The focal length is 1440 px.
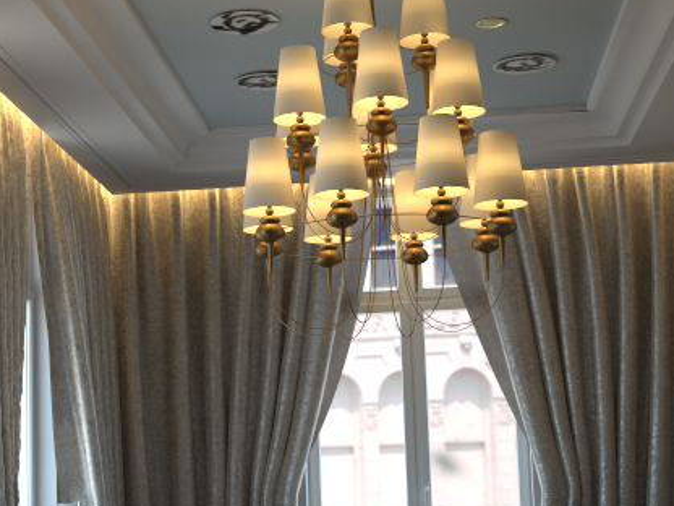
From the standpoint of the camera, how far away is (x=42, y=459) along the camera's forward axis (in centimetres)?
1091

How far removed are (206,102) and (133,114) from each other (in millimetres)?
769

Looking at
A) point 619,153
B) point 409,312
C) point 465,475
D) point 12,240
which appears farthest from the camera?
point 465,475

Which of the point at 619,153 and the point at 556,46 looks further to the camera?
the point at 619,153

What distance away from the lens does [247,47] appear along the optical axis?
31.0 ft

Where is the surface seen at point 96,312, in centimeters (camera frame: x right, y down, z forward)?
(-193, 47, 1142)

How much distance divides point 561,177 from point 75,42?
510cm

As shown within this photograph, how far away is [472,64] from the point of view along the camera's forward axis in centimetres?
707

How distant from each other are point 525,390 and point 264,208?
17.0 ft

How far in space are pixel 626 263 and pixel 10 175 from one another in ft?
17.0

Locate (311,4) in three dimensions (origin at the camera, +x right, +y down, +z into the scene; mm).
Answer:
(-156, -1482, 8678)

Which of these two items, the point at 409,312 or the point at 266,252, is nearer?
the point at 266,252

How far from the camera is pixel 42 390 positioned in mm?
11004

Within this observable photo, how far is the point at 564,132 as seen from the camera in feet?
37.4

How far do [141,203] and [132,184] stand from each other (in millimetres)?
497

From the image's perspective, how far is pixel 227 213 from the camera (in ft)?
40.9

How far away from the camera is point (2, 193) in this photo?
9391mm

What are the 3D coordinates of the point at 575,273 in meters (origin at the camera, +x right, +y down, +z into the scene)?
(1.97, 0.17, 12.14)

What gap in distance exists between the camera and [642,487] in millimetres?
11863

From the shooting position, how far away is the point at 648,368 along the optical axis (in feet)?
39.5

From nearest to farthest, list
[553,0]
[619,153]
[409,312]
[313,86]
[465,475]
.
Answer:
1. [313,86]
2. [553,0]
3. [619,153]
4. [409,312]
5. [465,475]

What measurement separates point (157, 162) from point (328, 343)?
208 centimetres

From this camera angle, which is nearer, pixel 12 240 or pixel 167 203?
pixel 12 240
